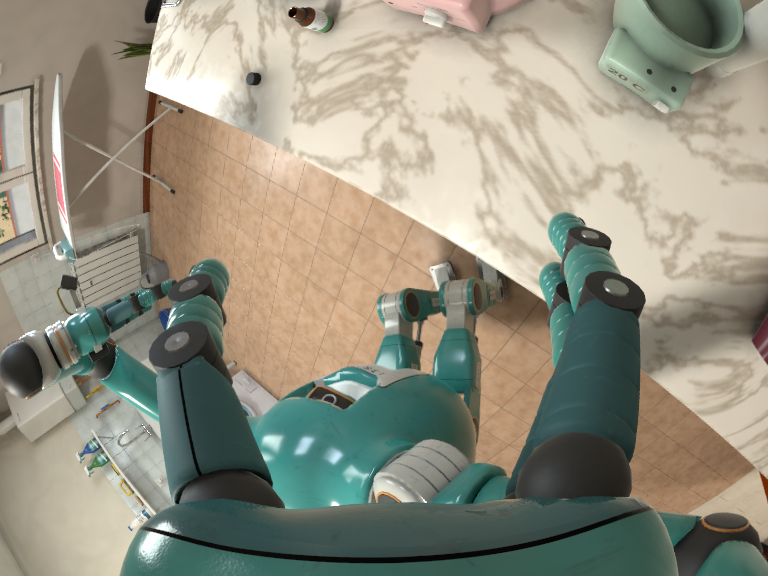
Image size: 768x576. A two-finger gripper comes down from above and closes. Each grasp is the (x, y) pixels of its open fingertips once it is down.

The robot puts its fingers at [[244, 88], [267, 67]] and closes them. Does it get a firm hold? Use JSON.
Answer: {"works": true}

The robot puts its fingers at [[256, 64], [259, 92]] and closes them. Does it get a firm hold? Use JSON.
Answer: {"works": true}

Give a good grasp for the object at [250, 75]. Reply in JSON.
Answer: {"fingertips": [[254, 91], [258, 66]]}

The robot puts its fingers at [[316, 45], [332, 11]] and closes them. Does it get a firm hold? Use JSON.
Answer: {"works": false, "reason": "misses"}

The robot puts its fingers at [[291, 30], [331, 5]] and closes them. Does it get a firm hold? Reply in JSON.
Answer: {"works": true}

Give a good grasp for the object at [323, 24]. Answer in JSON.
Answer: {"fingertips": [[302, 34], [318, 2]]}

